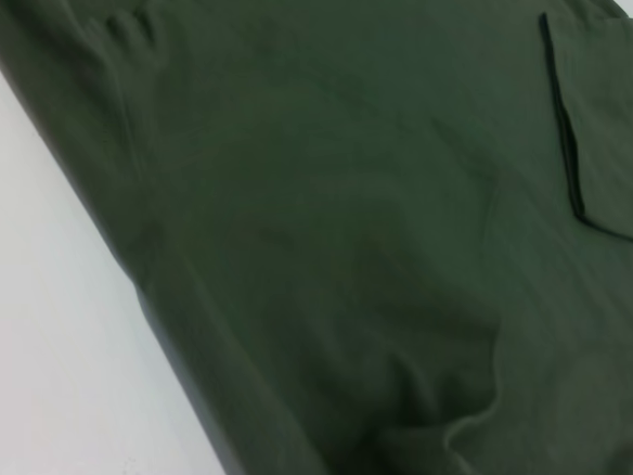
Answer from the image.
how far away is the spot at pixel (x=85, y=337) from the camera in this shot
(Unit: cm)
approximately 19.6cm

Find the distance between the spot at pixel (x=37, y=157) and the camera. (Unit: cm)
approximately 21.6cm

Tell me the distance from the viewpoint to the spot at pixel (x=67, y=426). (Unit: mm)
approximately 181mm

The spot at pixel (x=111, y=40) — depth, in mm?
approximately 253mm

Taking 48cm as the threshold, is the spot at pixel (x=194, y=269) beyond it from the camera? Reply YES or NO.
NO

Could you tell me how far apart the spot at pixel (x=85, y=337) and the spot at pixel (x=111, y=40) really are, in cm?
approximately 12.0cm

